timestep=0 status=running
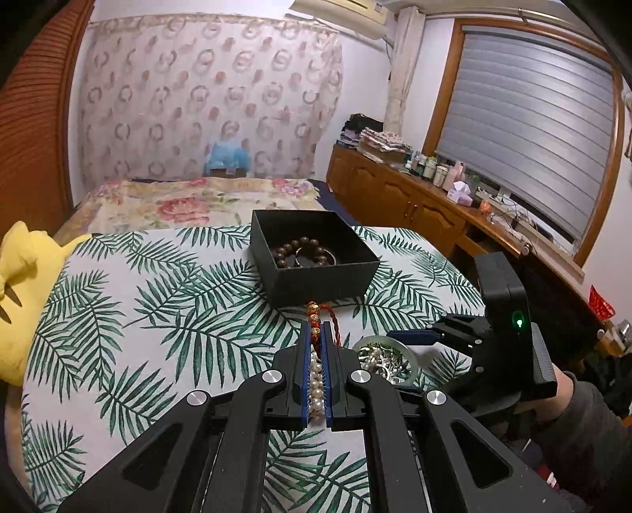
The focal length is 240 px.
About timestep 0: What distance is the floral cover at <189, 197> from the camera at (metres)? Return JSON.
{"result_m": 1.07}
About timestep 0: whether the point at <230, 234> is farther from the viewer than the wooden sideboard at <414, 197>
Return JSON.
{"result": false}
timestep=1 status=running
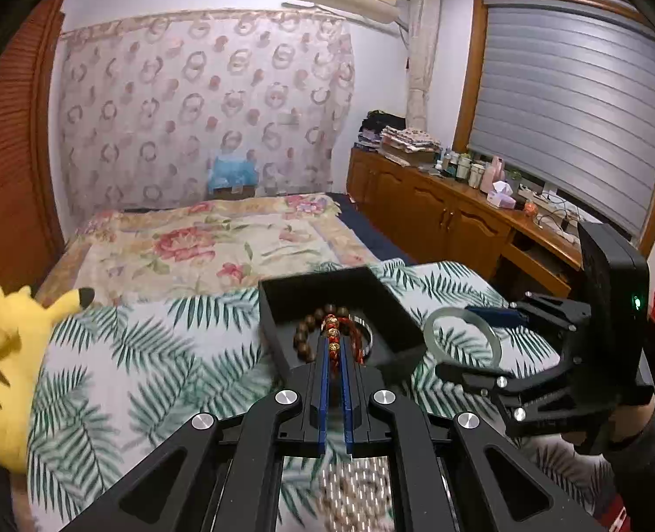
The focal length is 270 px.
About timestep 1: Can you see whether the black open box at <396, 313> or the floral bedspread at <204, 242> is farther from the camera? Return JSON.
{"result": "floral bedspread"}
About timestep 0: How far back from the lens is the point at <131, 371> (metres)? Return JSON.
{"result_m": 0.16}
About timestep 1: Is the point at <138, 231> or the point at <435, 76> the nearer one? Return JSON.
{"result": "point at <138, 231>"}
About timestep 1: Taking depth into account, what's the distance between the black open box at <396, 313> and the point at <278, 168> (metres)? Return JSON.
{"result_m": 1.95}
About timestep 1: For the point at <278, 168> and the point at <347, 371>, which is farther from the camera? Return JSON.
{"result": "point at <278, 168>"}
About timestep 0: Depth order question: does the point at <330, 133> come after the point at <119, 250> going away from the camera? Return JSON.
{"result": true}
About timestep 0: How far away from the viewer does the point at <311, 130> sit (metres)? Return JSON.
{"result_m": 1.94}
